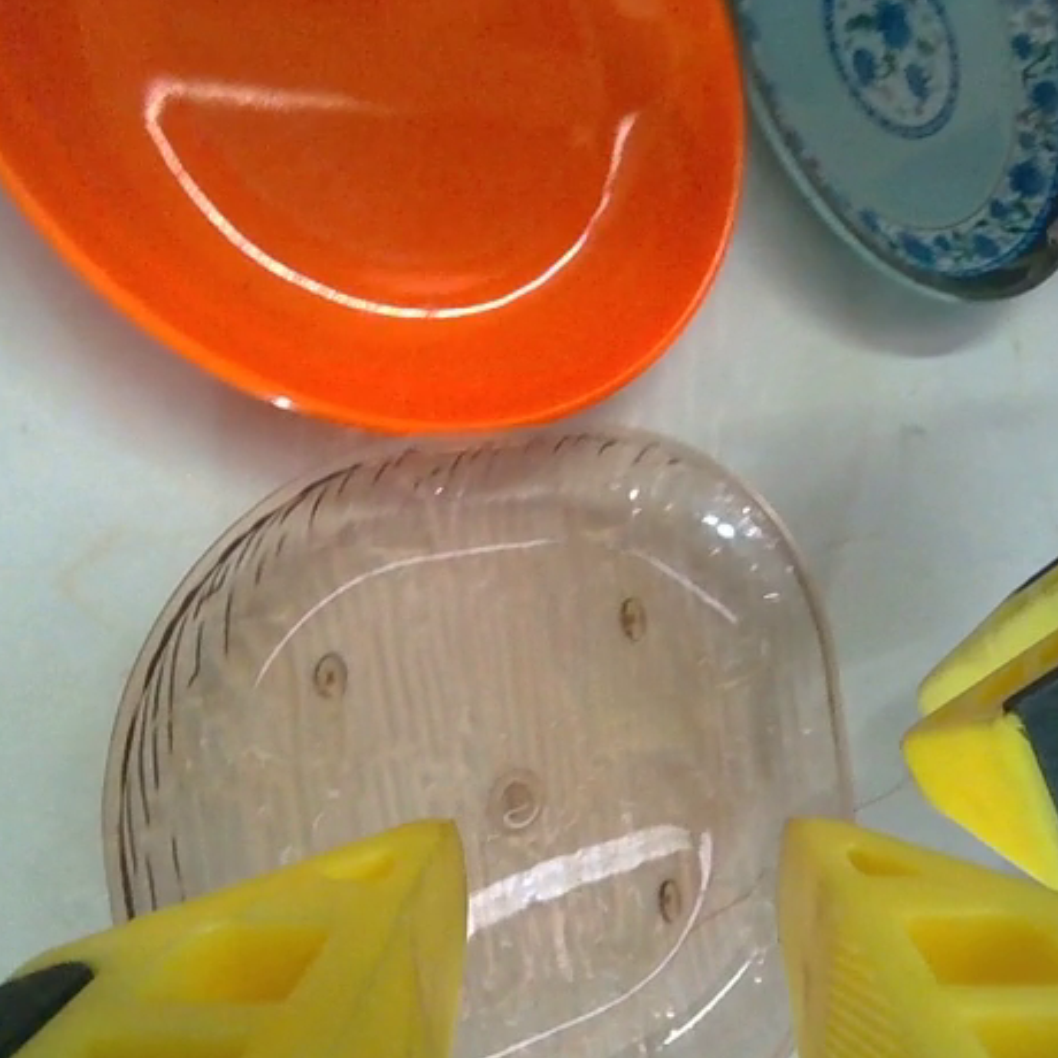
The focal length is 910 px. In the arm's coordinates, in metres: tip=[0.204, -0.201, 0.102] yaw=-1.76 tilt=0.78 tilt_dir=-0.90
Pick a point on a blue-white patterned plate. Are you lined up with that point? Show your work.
Blue-white patterned plate: pixel (930, 104)
Going straight down, the gripper lands at: (366, 763)
Offset right in the picture: about 0.155 m
Offset up in the picture: about 0.172 m
Picture right, in the arm's axes = (cos(yaw), sin(yaw)) = (cos(-1.76), sin(-1.76)) = (-0.188, -0.982)
Picture up, in the arm's axes = (-sin(yaw), cos(yaw)) = (0.982, -0.188)
Move = offset right * picture right + offset up * picture up = 0.155 * (-0.188, -0.982) + 0.172 * (0.982, -0.188) = (0.140, -0.185) m
Goal = tip + move = (0.204, -0.201) + (0.140, -0.185) = (0.344, -0.386) m
Length of the move = sqrt(0.140^2 + (-0.185)^2) = 0.232 m
Lined up (within 0.02 m)? 0.232 >= 0.02, so no
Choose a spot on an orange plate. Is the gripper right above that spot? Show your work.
Orange plate: pixel (403, 201)
Going straight down, the gripper lands at: (366, 763)
Offset right in the picture: about 0.002 m
Offset up in the picture: about 0.105 m
Picture right, in the arm's axes = (cos(yaw), sin(yaw)) = (cos(-1.76), sin(-1.76)) = (-0.188, -0.982)
Picture up, in the arm's axes = (-sin(yaw), cos(yaw)) = (0.982, -0.188)
Move = offset right * picture right + offset up * picture up = 0.002 * (-0.188, -0.982) + 0.105 * (0.982, -0.188) = (0.103, -0.022) m
Goal = tip + move = (0.204, -0.201) + (0.103, -0.022) = (0.307, -0.223) m
Length of the move = sqrt(0.103^2 + (-0.022)^2) = 0.105 m
Lined up (within 0.02 m)? 0.105 >= 0.02, so no
